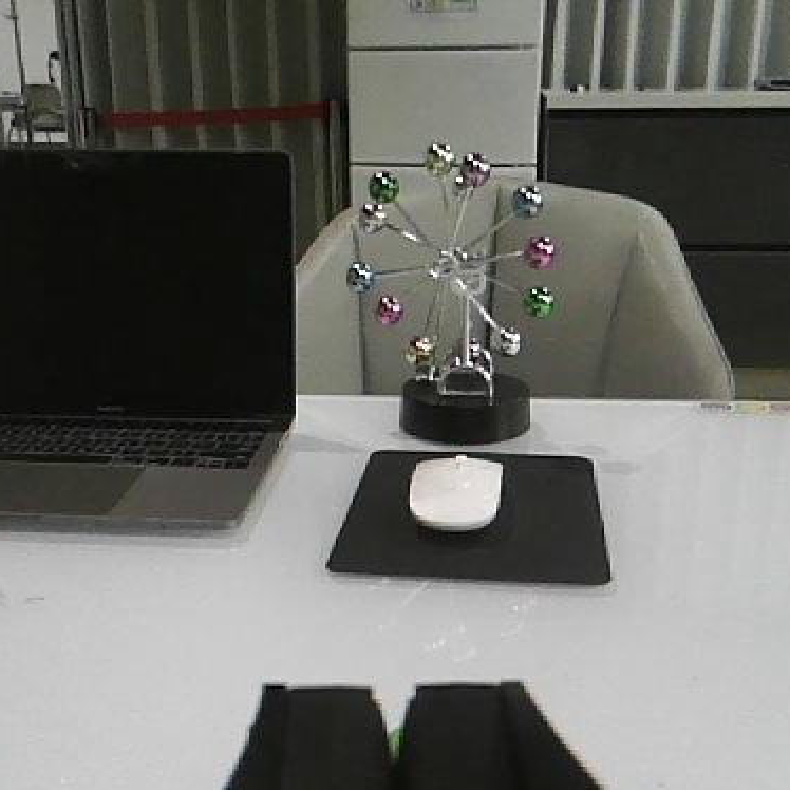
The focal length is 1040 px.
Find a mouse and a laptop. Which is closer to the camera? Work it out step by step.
Mouse: pixel (457, 493), depth ≈ 65.4 cm
Laptop: pixel (68, 349), depth ≈ 84.1 cm
Comparison: 65.4 < 84.1
Closer: mouse
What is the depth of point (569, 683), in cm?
49.5
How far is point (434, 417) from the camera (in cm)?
81.1
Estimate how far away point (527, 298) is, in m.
0.800
